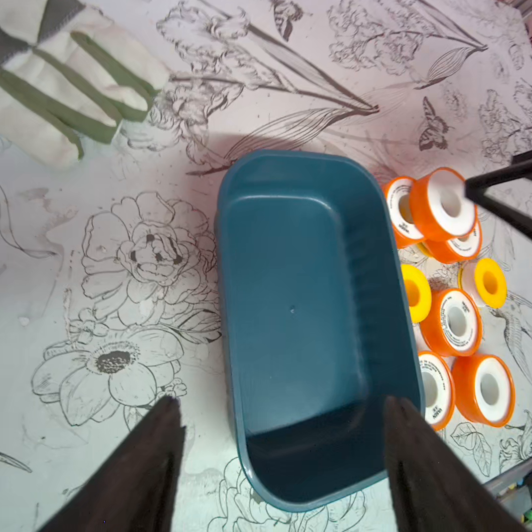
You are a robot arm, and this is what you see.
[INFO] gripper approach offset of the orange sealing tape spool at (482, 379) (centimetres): 21.2
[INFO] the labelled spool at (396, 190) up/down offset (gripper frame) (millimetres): down 40
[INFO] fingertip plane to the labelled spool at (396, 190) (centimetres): 27.2
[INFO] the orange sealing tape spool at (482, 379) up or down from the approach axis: down
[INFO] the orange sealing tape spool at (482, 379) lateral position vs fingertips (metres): right 0.230
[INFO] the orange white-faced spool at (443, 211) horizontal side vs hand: right
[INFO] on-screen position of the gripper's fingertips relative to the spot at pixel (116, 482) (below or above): above
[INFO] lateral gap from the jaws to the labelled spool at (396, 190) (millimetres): right 117
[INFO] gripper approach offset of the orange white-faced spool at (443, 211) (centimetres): 24.7
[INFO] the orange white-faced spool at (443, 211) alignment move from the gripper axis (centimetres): right 15.8, down 5.1
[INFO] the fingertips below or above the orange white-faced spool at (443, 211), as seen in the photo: below
